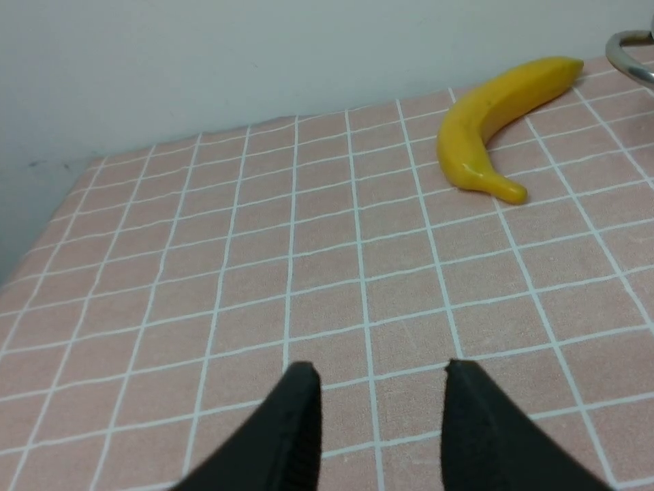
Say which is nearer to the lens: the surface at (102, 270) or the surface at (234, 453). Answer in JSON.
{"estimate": "surface at (234, 453)"}

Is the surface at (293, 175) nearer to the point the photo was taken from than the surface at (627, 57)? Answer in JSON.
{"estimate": false}

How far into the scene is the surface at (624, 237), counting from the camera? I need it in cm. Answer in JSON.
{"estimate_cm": 33.9}

